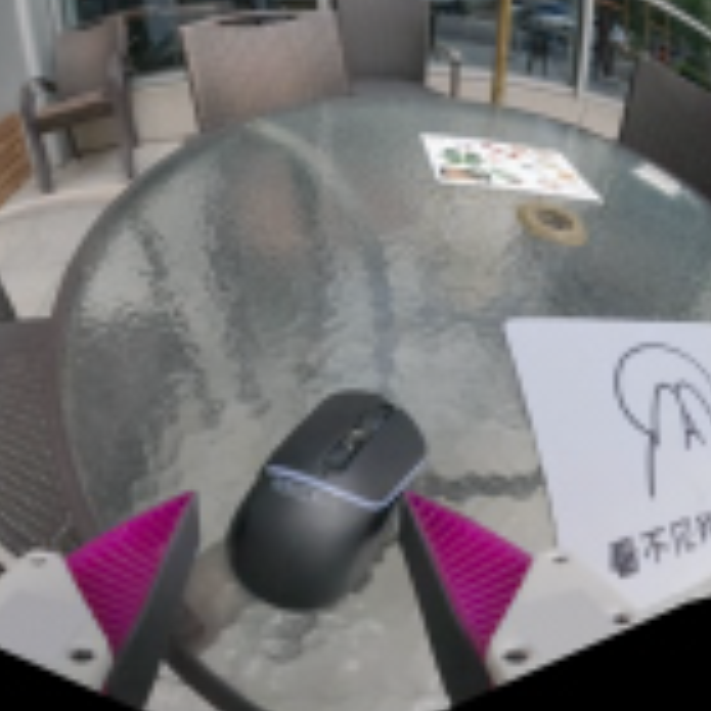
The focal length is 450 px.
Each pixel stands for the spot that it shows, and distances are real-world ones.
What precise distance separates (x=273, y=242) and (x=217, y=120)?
98.3 centimetres

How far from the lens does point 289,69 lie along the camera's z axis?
1132 millimetres

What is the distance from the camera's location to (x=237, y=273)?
13.14 inches

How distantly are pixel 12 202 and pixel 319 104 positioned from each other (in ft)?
8.577

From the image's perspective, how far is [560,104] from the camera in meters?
2.494

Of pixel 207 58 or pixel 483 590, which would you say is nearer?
pixel 483 590

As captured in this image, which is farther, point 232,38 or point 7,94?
point 7,94

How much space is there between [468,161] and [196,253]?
348 mm

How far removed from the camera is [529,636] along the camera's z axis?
0.074 m

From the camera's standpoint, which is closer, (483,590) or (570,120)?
(483,590)

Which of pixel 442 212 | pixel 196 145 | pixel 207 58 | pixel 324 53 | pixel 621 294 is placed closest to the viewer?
pixel 621 294

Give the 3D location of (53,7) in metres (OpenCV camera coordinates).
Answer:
(-1.875, -2.272, 1.693)

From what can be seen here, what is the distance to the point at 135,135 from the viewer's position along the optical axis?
247.2 centimetres

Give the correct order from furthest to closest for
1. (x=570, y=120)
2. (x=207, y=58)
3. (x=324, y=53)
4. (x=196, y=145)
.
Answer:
(x=570, y=120) > (x=324, y=53) > (x=207, y=58) > (x=196, y=145)

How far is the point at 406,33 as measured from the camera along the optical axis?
6.602ft

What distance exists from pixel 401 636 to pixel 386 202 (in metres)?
0.369

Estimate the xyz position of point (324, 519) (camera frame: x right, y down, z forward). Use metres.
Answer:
(-0.009, 0.056, 0.147)

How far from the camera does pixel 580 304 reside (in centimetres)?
32.7

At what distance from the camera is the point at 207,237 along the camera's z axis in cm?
36.9

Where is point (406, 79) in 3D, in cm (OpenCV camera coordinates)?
(34.3, -155.2, 219.1)

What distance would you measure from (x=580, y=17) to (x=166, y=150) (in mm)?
2950

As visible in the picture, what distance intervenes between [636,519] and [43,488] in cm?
70.2

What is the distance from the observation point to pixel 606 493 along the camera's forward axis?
215 mm
